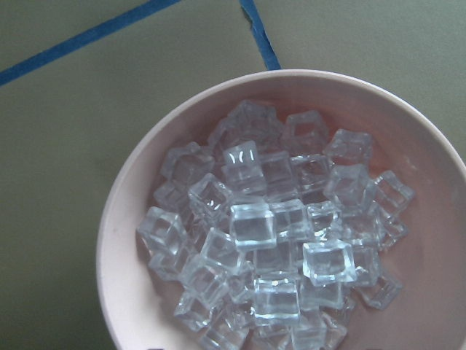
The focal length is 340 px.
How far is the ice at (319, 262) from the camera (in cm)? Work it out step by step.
Real size ≈ 2.9 cm
Opposite edges: (302, 265), (352, 258)
Size in the image = sqrt((352 - 302)^2 + (265 - 258)^2) = 50 px
Distance = focal length * real size / size in the image = 340 * 2.9 / 50 = 19.7 cm
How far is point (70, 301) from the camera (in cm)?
28.0
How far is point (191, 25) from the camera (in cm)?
26.2
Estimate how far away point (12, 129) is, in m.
0.272
